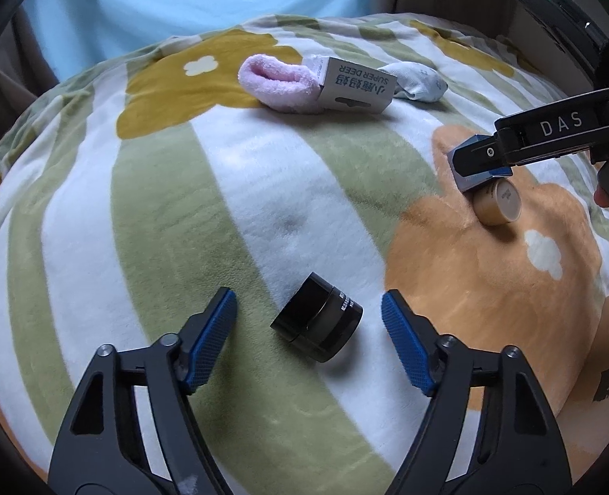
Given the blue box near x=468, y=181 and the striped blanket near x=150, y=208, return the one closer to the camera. striped blanket
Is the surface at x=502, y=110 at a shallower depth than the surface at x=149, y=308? No
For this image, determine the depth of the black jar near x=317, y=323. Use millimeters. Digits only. 103
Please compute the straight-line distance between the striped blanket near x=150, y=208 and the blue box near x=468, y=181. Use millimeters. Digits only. 215
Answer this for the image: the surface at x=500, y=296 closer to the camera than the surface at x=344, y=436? No
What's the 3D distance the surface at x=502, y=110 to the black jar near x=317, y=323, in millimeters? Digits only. 404
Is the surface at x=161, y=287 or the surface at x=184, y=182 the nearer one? surface at x=161, y=287
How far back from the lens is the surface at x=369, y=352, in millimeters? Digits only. 118
